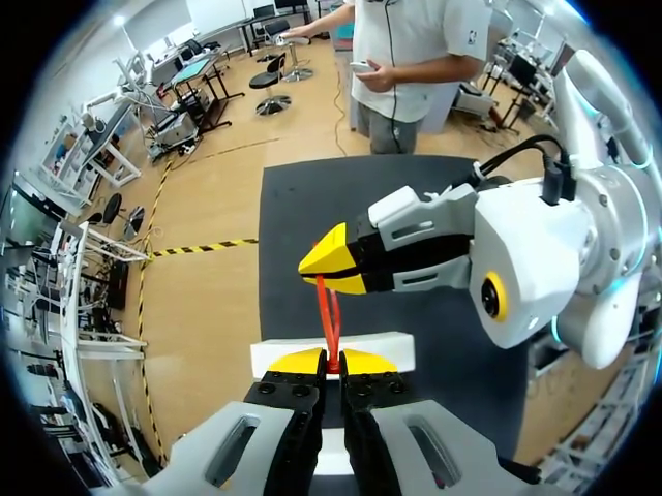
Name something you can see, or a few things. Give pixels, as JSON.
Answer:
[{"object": "thin red strap", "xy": [329, 315]}]

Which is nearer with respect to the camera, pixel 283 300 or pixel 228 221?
pixel 283 300

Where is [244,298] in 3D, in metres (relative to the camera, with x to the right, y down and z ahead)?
(-0.563, 0.262, 1.249)

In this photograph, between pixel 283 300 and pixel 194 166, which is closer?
pixel 283 300

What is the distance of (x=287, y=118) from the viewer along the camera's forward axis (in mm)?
1691

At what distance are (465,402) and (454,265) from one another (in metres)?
0.482

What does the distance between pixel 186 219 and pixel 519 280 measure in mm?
1888

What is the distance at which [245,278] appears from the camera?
128.4 centimetres

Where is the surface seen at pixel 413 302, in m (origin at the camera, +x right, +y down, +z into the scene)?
(0.170, 0.103, 0.456)

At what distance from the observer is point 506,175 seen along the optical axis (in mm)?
1461

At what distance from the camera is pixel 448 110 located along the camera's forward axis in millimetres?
1291

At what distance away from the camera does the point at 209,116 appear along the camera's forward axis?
5.664ft

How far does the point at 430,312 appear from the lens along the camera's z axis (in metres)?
0.448

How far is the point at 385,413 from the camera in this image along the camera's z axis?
0.199ft

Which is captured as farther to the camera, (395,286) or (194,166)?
(194,166)

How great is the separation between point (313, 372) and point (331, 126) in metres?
1.908

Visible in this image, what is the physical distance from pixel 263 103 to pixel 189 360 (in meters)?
2.367

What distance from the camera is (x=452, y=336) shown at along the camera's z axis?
0.428 meters
